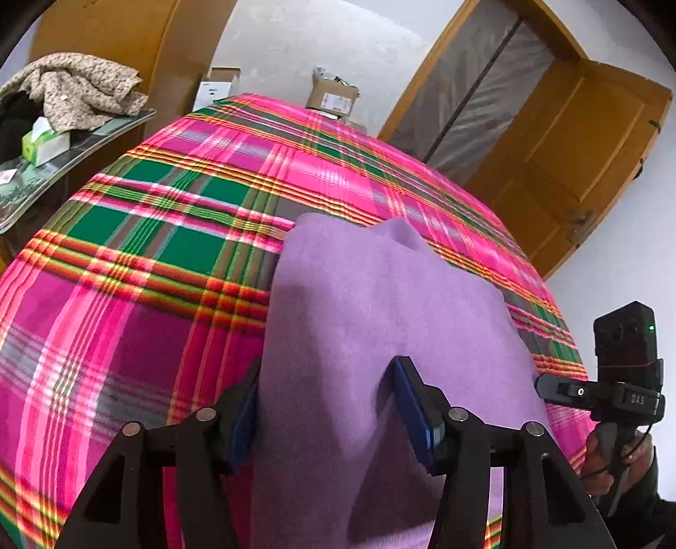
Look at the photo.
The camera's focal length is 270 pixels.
Q1. Range to point (135, 357)? Tell me briefly.
A1. Around 9.5 cm.

Q2. I want to know how far point (362, 426) is from the camera. Tell me briefly.
A2. About 9.5 cm.

Q3. does point (511, 386) sit closer to the lens than point (411, 72) does
A3. Yes

Q4. What depth would a depth sensor at the camera report for point (433, 391)? Answer in a sentence.
A4. I'd estimate 9.0 cm.

